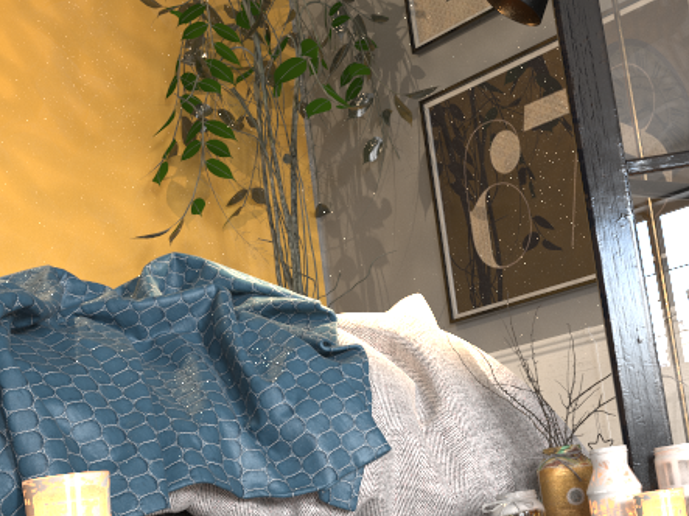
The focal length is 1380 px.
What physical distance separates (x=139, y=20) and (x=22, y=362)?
312 centimetres

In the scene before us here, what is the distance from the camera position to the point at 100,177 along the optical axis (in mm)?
4887

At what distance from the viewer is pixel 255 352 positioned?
8.18 feet

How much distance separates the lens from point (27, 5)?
487cm

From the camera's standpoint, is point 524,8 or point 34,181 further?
point 34,181

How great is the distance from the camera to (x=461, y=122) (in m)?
4.73

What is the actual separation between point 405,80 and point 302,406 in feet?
9.22

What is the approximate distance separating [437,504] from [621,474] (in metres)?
0.39

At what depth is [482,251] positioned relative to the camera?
4636 millimetres

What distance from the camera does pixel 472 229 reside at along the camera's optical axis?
15.4ft

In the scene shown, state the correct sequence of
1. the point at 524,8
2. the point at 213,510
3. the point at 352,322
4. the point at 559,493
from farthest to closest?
1. the point at 524,8
2. the point at 352,322
3. the point at 559,493
4. the point at 213,510

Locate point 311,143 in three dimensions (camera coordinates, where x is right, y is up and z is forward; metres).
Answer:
(-0.13, 0.45, 5.48)

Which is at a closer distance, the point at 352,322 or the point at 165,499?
the point at 165,499

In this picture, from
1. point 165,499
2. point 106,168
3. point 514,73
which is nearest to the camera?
point 165,499

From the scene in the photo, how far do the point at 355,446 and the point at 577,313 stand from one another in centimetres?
208

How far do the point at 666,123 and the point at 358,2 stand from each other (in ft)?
9.75

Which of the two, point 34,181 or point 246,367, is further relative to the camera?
point 34,181

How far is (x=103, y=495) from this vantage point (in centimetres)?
130

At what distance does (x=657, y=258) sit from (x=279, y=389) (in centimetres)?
70

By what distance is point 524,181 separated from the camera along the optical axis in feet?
14.7

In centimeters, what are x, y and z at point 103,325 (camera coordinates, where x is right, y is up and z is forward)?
(-42, -12, 245)

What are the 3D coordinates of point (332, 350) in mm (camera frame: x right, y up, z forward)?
(-22, -170, 2533)

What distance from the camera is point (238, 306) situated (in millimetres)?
2836
